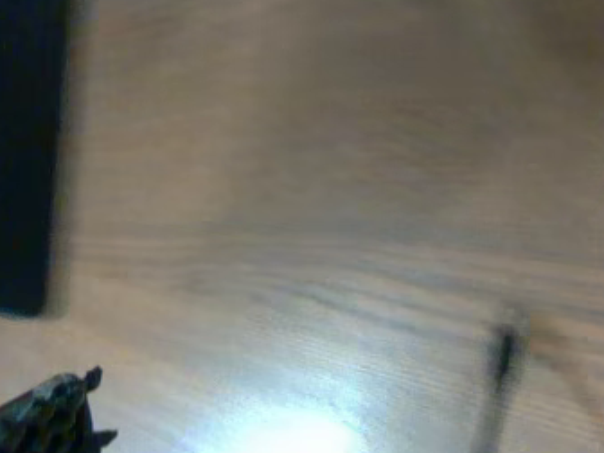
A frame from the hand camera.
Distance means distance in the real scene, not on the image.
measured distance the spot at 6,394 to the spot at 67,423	68 cm
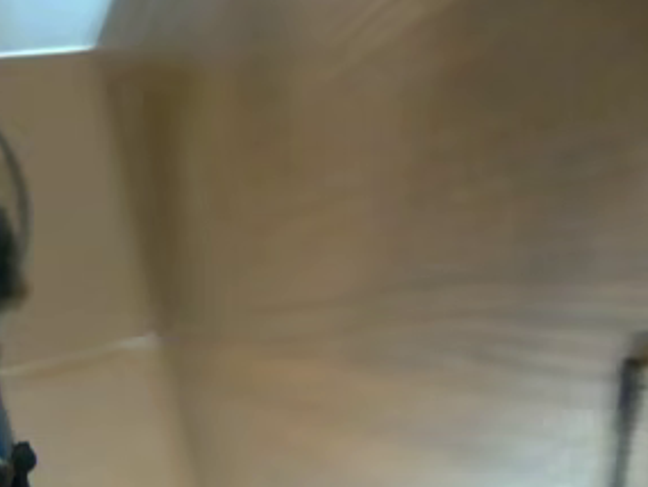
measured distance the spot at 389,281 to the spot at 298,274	13 cm
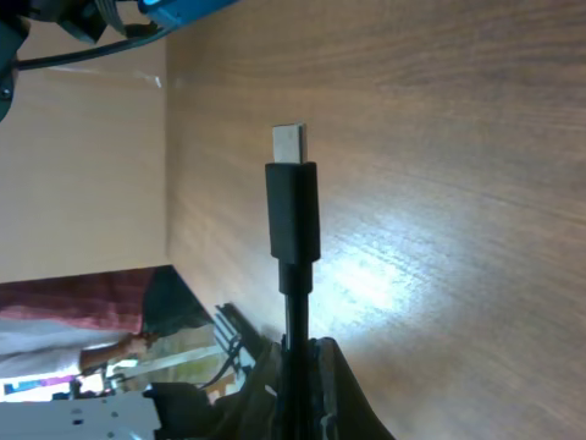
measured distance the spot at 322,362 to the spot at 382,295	25 cm
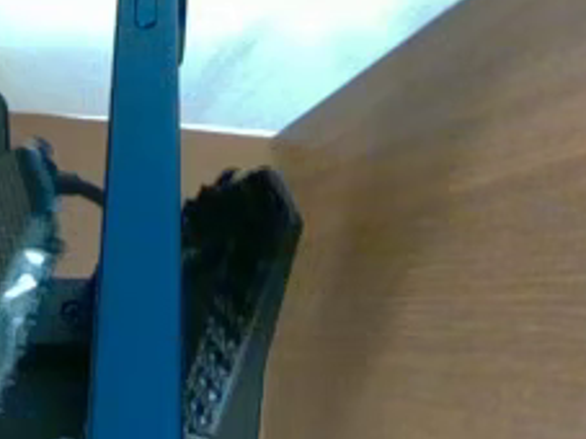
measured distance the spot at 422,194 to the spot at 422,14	14 cm
